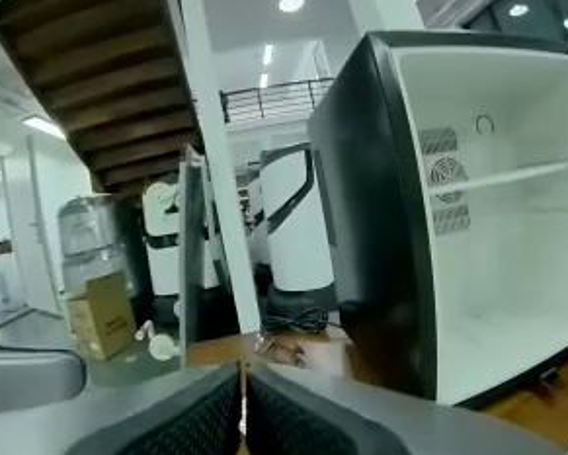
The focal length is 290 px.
Depth reading at point (57, 94)?
approximately 2.18 meters
In this picture, how far from the camera is point (110, 0)?
approximately 1.75 meters
Looking at this photo, what's the depth of point (65, 36)?
approximately 1.73 meters
If I drew a straight line from point (131, 22) to point (120, 137), how long would it be?
approximately 1.25 meters
Hey, which is nearer the camera, point (120, 137) or point (65, 40)?
point (65, 40)
Measure how far point (106, 346) and point (65, 36) are from each other.
approximately 2.55 meters
From the camera, how far is point (106, 346)?
approximately 1.85 meters
How far is point (110, 0) located from point (57, 94)?
approximately 1.07 meters
